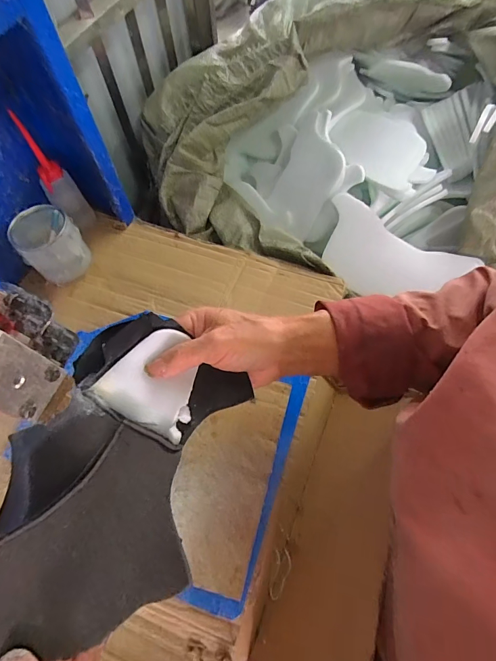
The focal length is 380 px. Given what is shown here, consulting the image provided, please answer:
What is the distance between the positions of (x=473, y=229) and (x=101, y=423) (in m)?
0.578

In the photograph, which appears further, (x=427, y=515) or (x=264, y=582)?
(x=264, y=582)

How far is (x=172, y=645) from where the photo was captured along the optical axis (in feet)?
1.266

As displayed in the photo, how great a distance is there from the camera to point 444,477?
0.732ft

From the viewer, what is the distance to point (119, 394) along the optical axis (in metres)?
0.308

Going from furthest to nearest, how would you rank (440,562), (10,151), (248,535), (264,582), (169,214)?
1. (169,214)
2. (10,151)
3. (264,582)
4. (248,535)
5. (440,562)

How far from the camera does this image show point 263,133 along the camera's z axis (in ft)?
2.467

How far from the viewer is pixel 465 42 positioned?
0.702 m

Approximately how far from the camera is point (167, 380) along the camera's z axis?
0.320 m

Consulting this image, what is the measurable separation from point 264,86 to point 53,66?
1.118ft

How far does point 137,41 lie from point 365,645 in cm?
98.1

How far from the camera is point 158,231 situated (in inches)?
24.77

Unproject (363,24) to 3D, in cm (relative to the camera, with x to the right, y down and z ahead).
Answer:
(19.5, -51.8, 63.9)

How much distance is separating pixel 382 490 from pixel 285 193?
518mm

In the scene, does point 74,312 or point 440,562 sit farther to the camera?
point 74,312

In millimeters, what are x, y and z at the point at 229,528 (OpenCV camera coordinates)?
(-20, 219, 426)

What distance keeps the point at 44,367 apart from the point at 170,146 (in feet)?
1.935

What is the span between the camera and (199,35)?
34.54 inches

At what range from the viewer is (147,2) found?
0.697m

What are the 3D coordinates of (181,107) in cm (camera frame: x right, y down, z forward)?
(-12.7, -42.3, 72.1)

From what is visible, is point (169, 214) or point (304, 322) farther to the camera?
point (169, 214)

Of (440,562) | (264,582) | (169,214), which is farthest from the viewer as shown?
(169,214)

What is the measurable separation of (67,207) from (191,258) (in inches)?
8.40
